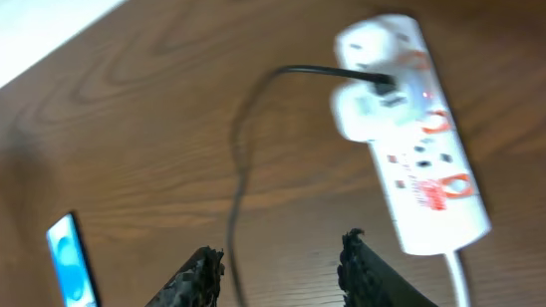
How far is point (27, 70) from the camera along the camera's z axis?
0.59m

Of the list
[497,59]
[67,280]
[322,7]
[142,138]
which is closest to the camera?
[497,59]

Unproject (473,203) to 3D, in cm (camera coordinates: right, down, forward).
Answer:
(15.5, 3.9, 25.1)

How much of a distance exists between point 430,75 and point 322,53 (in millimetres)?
110

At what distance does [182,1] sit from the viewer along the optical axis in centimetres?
42.5

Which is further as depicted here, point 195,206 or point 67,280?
point 67,280

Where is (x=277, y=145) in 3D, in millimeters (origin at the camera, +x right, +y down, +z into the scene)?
(5, -9, 353)

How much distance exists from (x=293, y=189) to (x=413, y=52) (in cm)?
17.2

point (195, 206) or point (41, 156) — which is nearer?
point (195, 206)

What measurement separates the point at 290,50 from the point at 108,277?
409mm

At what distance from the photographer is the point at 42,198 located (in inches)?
21.78

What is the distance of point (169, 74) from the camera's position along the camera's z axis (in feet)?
1.41

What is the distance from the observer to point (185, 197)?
1.337ft

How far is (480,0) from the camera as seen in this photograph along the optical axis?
0.27 metres

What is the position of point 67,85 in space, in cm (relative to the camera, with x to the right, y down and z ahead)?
(-34.7, -11.5, 53.5)

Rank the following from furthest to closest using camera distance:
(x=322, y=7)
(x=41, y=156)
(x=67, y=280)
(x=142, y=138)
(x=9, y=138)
1. (x=9, y=138)
2. (x=41, y=156)
3. (x=67, y=280)
4. (x=142, y=138)
5. (x=322, y=7)

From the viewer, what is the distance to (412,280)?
0.29 metres

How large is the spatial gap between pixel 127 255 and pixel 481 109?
1.501 feet

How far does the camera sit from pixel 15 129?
0.60 metres

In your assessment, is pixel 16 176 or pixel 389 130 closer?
pixel 389 130

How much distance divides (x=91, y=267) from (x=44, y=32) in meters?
0.38

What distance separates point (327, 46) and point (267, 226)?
201mm

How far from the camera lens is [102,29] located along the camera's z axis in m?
0.50
